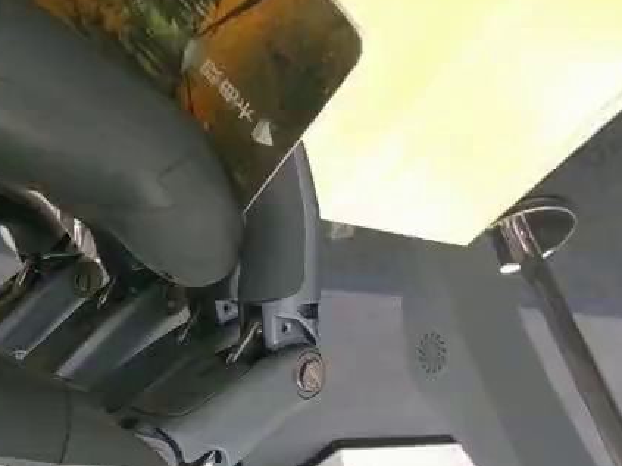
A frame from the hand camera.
If I'm looking through this camera, how far away is the surface at (425,6)? Answer in a sentence.
Answer:
The distance between the camera and the surface at (425,6) comes out to 372 millimetres.
The surface at (600,249): how much farther than the surface at (343,190)? Answer in a sentence.
Answer:
Relative to the surface at (343,190), the surface at (600,249) is further back by 1836 millimetres.
what's the real distance the surface at (425,6) to the surface at (509,27)
Answer in a sentence.
Answer:
The actual distance between the surface at (425,6) and the surface at (509,27) is close to 60 millimetres.
distance camera the surface at (388,382)
Answer in a sentence.
Answer:
The camera sees the surface at (388,382) at a depth of 2956 millimetres.
From this vantage point, how far off is the surface at (616,206)? Answer in a sentence.
Answer:
The range from the camera to the surface at (616,206) is 2110 millimetres.
Camera-to-surface at (509,27) range? Answer in a sentence.
Answer:
Looking through the camera, the surface at (509,27) is about 397 millimetres away.
Is the surface at (327,141) less than 930 millimetres out from the lens?
Answer:
yep
The surface at (327,141) from the surface at (600,249), distance? Answer in a sentence.
Answer:
The surface at (327,141) and the surface at (600,249) are 2143 millimetres apart.
